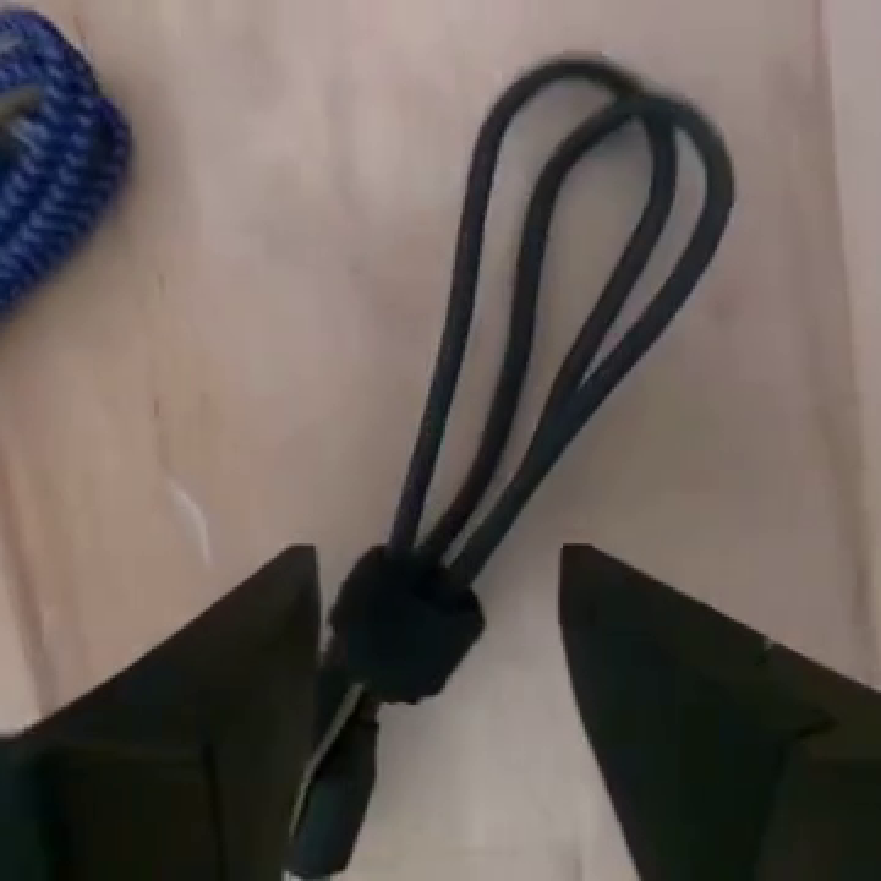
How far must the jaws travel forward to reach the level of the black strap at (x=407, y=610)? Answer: 0.6 centimetres
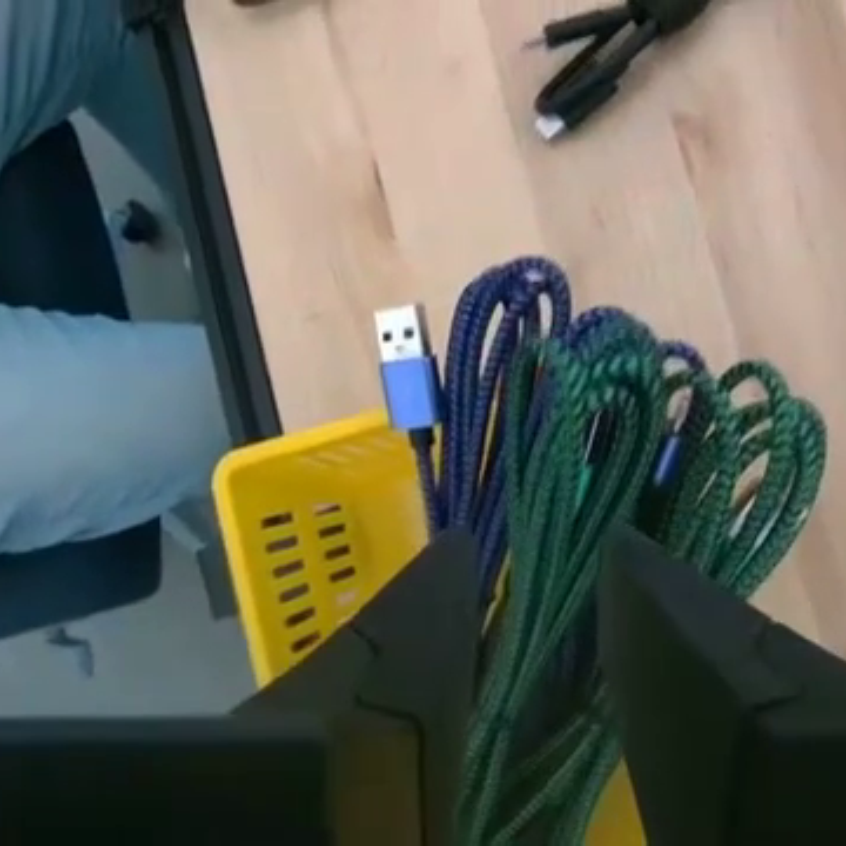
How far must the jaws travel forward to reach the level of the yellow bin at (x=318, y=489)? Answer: 11.5 centimetres
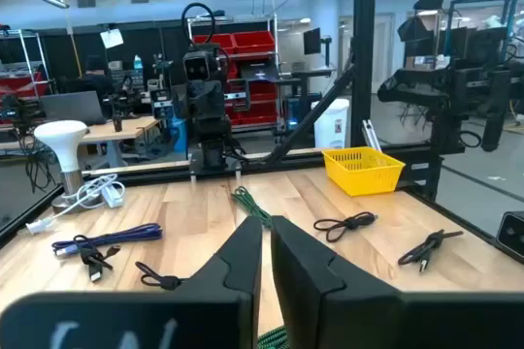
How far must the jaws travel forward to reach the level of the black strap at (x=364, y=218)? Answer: 34.4 centimetres
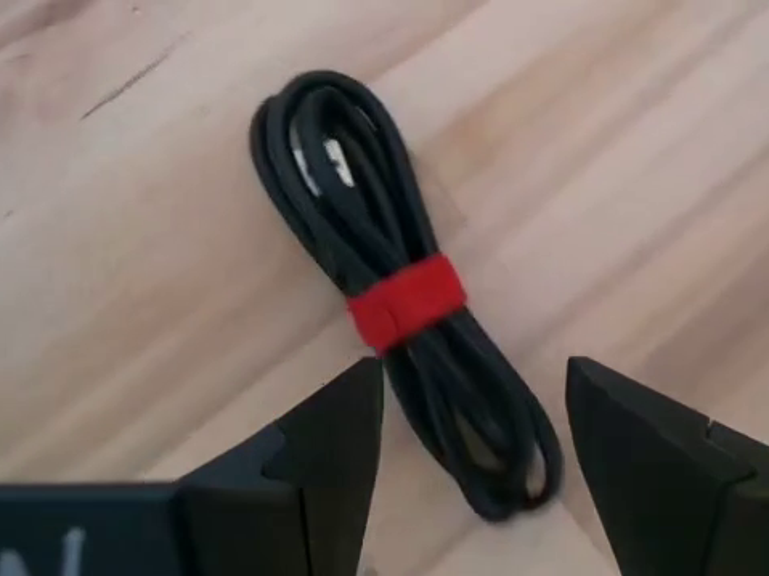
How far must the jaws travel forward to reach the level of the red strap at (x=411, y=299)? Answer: 2.0 centimetres
